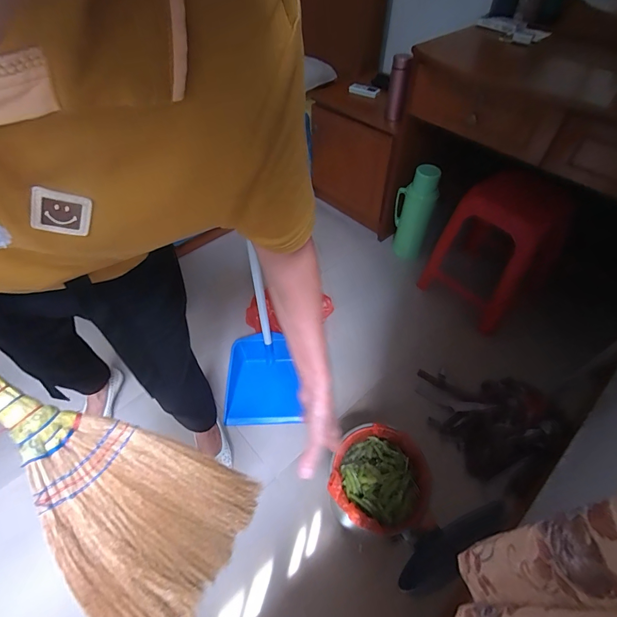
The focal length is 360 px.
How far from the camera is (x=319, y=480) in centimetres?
100.0

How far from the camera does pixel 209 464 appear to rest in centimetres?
50.5

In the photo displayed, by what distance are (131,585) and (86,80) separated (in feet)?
1.633

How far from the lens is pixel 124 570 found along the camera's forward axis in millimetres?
407

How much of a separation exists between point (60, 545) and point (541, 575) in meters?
0.464

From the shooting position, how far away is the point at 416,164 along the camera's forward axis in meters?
1.329

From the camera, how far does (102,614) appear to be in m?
0.384

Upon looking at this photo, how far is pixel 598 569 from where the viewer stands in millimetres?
224

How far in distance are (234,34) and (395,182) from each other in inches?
53.56

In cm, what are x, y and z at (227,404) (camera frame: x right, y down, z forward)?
(-25.4, 30.2, 112.1)

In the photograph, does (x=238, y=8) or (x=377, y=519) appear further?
(x=377, y=519)

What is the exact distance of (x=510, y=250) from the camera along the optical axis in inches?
47.24

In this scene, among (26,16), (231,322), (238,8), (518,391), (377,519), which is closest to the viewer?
(26,16)

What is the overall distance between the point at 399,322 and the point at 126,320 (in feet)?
3.865

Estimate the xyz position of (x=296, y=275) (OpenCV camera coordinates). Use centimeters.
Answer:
(-1.4, -3.8, 41.2)

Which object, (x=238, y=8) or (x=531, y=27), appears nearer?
(x=238, y=8)

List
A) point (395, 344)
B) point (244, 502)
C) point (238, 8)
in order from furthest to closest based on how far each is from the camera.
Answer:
1. point (395, 344)
2. point (244, 502)
3. point (238, 8)

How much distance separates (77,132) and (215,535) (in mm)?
510

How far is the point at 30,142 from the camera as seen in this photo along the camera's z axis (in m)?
0.171

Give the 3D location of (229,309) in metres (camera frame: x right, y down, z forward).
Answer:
(-0.285, 0.005, 1.288)

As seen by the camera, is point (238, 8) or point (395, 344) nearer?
point (238, 8)

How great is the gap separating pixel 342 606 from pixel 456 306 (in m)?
1.077

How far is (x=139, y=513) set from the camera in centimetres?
44.3
